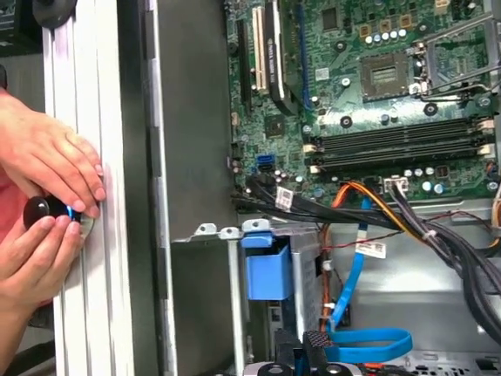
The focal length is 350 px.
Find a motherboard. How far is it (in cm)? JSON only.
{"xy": [368, 92], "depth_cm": 32.4}
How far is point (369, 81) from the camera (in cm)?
32.4
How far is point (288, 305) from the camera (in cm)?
20.9
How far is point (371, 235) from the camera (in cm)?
28.6
